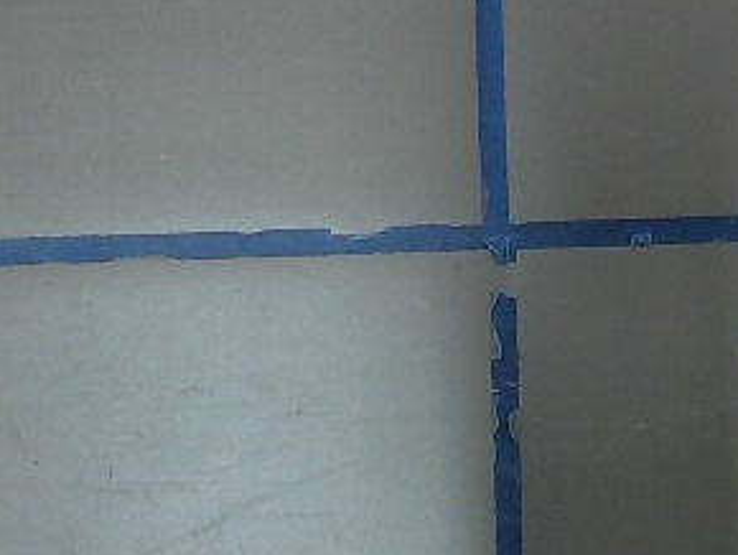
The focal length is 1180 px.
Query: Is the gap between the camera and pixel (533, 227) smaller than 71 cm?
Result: Yes
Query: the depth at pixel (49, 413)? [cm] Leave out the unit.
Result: 45.8
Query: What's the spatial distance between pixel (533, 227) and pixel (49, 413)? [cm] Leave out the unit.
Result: 19.7
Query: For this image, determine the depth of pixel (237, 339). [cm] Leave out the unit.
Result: 45.0
